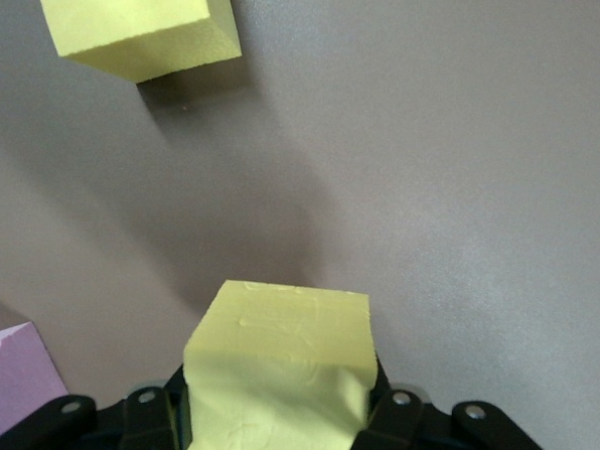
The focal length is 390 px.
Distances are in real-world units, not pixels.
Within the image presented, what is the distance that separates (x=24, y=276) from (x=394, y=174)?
220mm

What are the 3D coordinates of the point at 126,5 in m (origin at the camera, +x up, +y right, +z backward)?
(0.079, -0.062, -0.141)

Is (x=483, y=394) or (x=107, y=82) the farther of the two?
(x=483, y=394)

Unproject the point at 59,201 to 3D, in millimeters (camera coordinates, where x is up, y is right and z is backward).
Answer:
(13, -134, -220)

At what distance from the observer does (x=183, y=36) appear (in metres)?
0.155

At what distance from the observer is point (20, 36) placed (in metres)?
0.203

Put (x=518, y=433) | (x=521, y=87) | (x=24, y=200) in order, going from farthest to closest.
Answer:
1. (x=24, y=200)
2. (x=521, y=87)
3. (x=518, y=433)

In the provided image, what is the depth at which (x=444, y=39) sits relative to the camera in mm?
191

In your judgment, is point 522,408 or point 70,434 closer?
point 70,434

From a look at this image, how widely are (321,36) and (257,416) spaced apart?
0.565ft

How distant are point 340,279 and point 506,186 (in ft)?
0.336

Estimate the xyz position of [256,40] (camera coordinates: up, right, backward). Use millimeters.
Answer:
(93, -22, -197)

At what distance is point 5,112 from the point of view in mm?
211

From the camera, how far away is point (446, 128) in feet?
0.656

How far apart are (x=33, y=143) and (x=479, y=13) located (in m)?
0.241

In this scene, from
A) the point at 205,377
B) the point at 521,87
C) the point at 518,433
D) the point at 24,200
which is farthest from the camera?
the point at 24,200

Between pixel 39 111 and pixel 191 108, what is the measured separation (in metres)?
0.082

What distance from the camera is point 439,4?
188 millimetres

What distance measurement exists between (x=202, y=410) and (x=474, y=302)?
0.161 metres

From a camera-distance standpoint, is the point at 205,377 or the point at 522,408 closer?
the point at 205,377

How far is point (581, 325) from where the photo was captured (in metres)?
0.218

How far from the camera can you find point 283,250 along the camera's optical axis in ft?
0.717

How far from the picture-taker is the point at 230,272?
0.731 ft
